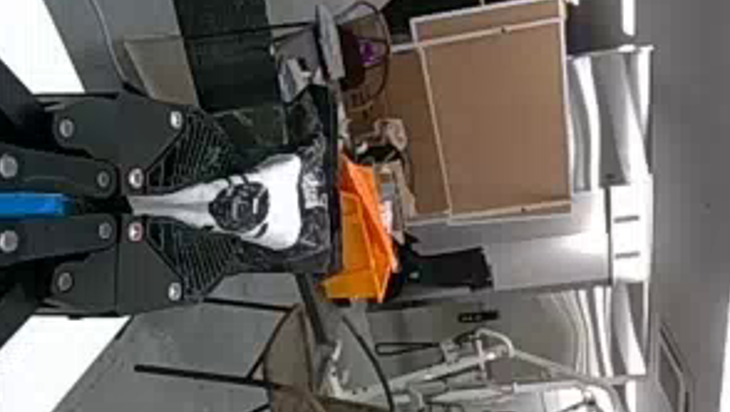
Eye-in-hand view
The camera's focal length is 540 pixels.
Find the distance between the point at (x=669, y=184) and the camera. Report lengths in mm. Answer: From the lens, the point at (x=669, y=184) is about 4013 mm away.
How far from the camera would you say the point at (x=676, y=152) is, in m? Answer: The depth of the point at (x=676, y=152) is 3.815 m.
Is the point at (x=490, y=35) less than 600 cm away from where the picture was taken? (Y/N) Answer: Y.
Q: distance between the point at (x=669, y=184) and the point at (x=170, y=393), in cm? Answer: The 3D distance between the point at (x=669, y=184) and the point at (x=170, y=393) comes to 376.2 cm.
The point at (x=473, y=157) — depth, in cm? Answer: The camera is separated from the point at (x=473, y=157) by 351.7 cm.
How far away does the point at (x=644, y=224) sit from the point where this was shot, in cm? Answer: The range from the camera to the point at (x=644, y=224) is 432.6 cm.
